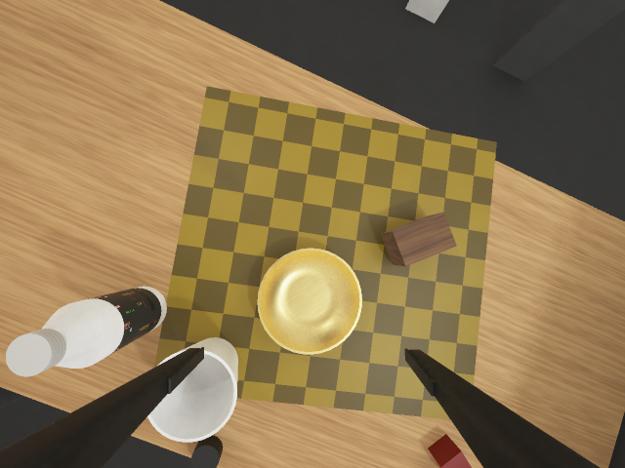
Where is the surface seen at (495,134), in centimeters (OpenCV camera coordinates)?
(98.1, -53.6, 143.2)

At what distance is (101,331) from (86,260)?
160 millimetres

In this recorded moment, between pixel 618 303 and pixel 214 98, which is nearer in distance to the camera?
pixel 214 98

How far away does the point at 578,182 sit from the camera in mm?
1459

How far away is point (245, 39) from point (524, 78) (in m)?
1.495

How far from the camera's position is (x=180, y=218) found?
353 millimetres

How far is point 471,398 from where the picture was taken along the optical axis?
0.288ft

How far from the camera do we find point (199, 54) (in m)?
0.370

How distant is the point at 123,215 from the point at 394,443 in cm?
46.9

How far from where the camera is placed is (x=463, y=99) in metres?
1.427

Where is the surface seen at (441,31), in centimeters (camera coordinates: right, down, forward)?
(69.8, -109.3, 144.2)

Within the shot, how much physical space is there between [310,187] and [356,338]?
0.217 metres

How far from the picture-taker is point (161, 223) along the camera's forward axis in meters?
0.350

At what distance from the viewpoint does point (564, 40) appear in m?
1.205

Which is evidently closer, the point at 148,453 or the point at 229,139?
the point at 229,139

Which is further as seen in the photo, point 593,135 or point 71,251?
point 593,135

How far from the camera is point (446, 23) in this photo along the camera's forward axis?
4.748ft
